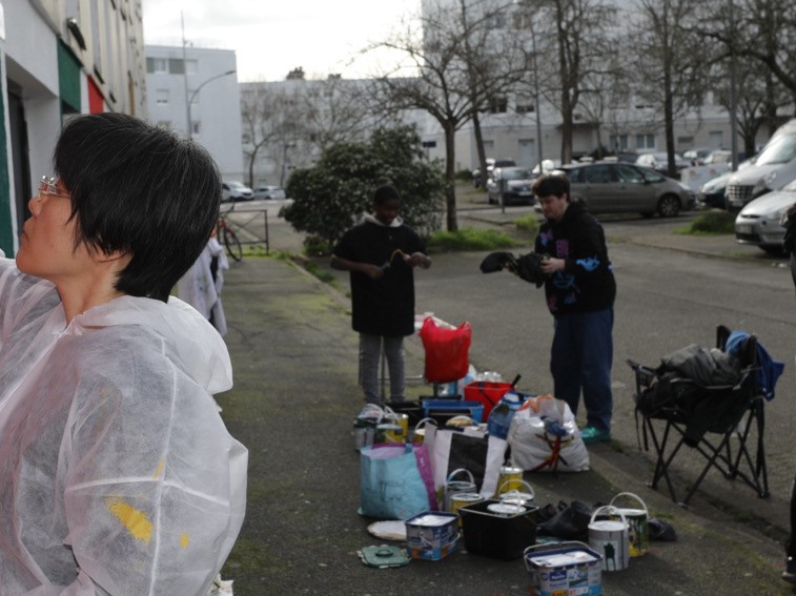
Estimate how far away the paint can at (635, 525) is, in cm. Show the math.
Endpoints: (621, 492), (646, 553)
True size ≈ 33.2 cm
Size in pixels = √((646 − 621)² + (553 − 492)²) = 66 px
Focal length ≈ 1240 px
Distance from the camera = focal length × true size / size in pixels = 1240 × 33.2 / 66 = 623.8 cm
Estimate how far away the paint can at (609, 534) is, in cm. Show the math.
Endpoints: (607, 505), (611, 571)
True size ≈ 31.6 cm
Size in pixels = √((611 − 607)² + (571 − 505)²) = 66 px
Distance from the camera = focal length × true size / size in pixels = 1240 × 31.6 / 66 = 593.7 cm
